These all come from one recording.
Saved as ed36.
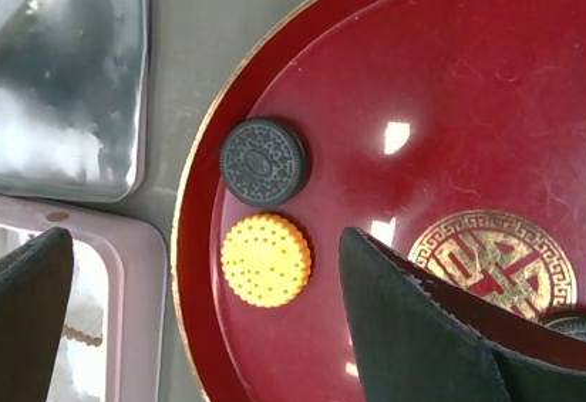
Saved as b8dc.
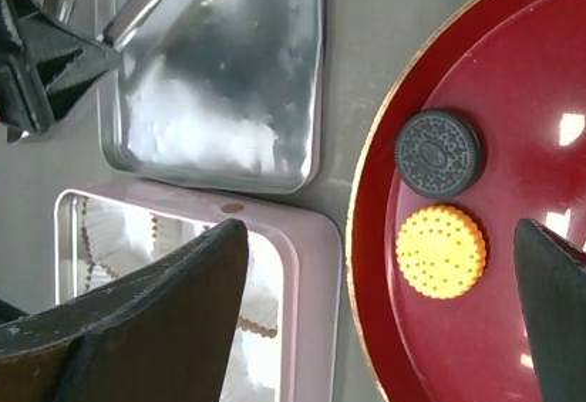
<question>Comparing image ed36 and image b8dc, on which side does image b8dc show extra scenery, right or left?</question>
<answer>left</answer>
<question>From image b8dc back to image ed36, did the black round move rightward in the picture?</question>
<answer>no</answer>
